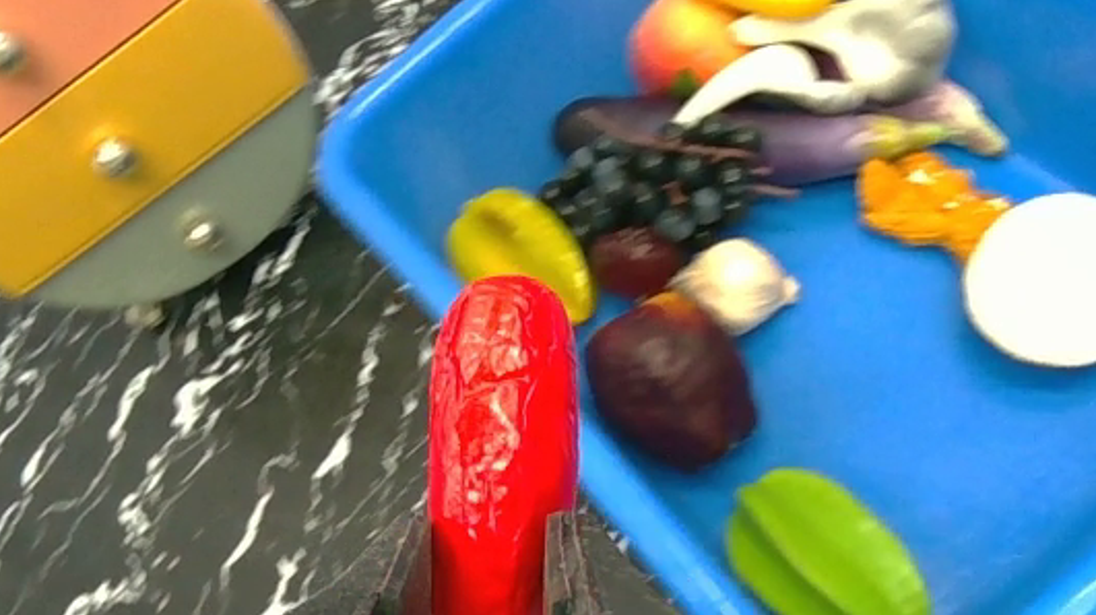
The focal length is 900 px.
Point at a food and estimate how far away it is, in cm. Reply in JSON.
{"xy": [669, 380], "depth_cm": 39.7}
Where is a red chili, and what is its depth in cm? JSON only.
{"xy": [504, 343], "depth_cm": 14.9}
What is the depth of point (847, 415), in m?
0.426
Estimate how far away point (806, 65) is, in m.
0.459
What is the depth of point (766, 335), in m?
0.455
